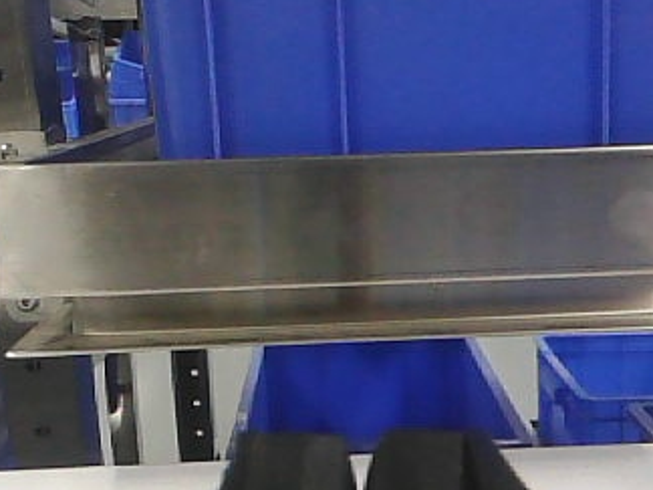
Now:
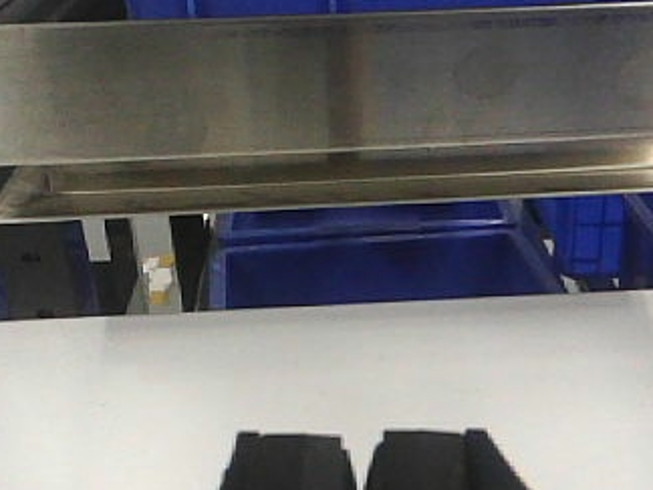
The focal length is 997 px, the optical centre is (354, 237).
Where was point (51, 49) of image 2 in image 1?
[87, 185]
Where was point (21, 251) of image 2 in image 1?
[35, 420]
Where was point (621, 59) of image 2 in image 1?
[613, 199]
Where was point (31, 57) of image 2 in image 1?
[67, 193]
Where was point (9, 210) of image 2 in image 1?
[33, 347]
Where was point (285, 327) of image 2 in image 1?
hidden
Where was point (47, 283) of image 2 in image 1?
[58, 455]
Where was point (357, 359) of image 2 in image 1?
out of view
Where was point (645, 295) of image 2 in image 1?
out of view
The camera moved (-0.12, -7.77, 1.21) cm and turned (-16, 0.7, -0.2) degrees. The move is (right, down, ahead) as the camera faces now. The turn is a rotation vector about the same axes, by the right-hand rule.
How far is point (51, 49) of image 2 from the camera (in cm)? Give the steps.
In image 1: (87, 185)
Lens distortion: small
With the camera's turn undone = (87, 185) rotated by (16, -0.7, 0.2) degrees = (59, -108)
Parallax in y = -108 - 49 = -157 px
Pixels from centre = -108 - 237 = -345 px
Depth = (focal length * move down - pixels from centre * move ahead) / parallax = (997 * (-7.77) - (-345) * 1.21) / (-157) = (-7746.69 - (-417.45)) / (-157) = -7329.24 / (-157) = 46.7 cm
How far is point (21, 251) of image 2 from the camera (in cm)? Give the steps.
In image 1: (35, 420)
Lens distortion: small
With the camera's turn undone = (35, 420) rotated by (16, -0.7, 0.2) degrees = (25, 138)
Parallax in y = 138 - 251 = -113 px
Pixels from centre = 138 - 237 = -99 px
Depth = (focal length * move down - pixels from centre * move ahead) / parallax = (997 * (-7.77) - (-99) * 1.21) / (-113) = (-7746.69 - (-119.79)) / (-113) = -7626.9 / (-113) = 67.5 cm
